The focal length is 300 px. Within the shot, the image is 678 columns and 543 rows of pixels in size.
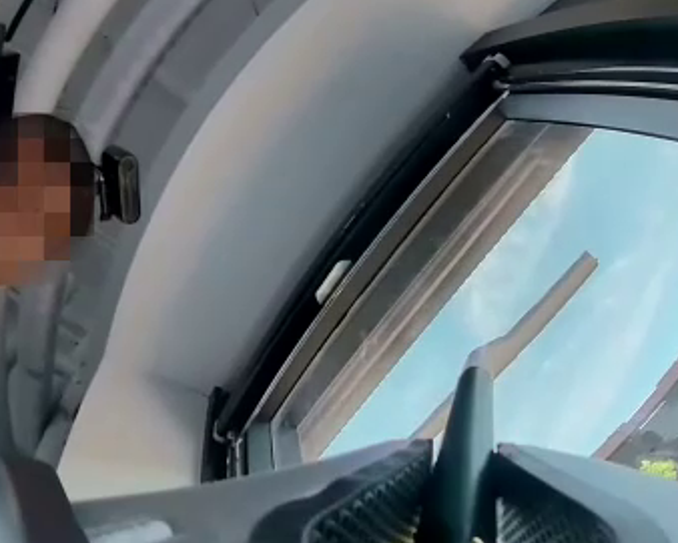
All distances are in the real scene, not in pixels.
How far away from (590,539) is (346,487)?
0.06 metres

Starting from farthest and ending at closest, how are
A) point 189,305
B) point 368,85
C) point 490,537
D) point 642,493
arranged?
point 189,305, point 368,85, point 490,537, point 642,493

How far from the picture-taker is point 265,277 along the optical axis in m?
0.59

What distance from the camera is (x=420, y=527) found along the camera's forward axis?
3.22 inches

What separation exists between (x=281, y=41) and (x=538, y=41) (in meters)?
0.36

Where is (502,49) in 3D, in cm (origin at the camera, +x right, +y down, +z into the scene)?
(19.5, -32.1, 34.1)

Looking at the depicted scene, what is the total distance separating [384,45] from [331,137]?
0.17 meters

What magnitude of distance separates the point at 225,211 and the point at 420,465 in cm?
52.0

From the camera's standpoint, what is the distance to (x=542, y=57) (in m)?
0.28

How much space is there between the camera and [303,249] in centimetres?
57.4

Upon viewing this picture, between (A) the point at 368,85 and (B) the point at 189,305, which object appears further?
(B) the point at 189,305

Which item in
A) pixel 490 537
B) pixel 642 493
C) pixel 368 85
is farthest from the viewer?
pixel 368 85

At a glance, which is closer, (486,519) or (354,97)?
(486,519)

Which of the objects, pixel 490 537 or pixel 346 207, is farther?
pixel 346 207

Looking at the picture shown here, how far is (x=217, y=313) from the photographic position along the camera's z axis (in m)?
0.61

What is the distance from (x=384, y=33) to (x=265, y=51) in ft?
0.59

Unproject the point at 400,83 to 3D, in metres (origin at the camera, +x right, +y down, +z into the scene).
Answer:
(0.079, -0.309, 0.466)

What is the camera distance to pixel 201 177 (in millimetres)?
509

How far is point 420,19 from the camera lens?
0.42 m

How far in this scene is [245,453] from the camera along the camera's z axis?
534 millimetres

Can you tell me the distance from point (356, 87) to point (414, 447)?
0.51 m

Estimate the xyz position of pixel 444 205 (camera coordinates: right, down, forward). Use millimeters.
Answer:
(156, -105, 454)

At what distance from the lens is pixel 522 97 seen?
1.099 ft
